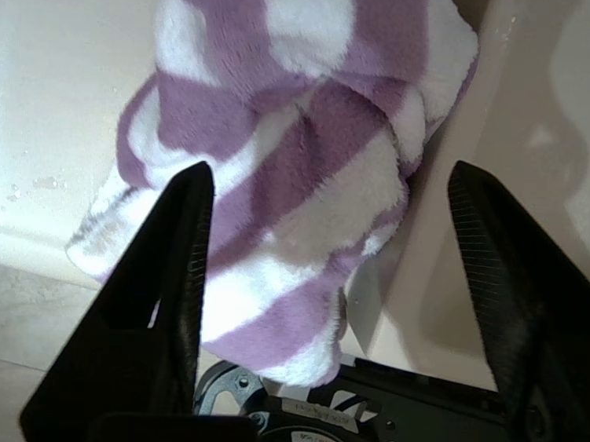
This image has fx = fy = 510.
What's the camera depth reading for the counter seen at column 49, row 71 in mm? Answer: 249
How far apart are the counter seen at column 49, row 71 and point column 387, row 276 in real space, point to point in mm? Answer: 192
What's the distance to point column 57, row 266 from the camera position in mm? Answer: 273
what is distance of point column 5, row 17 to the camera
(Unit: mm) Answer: 241
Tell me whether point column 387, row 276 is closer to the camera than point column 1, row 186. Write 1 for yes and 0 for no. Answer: 1
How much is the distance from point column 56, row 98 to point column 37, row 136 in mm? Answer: 23
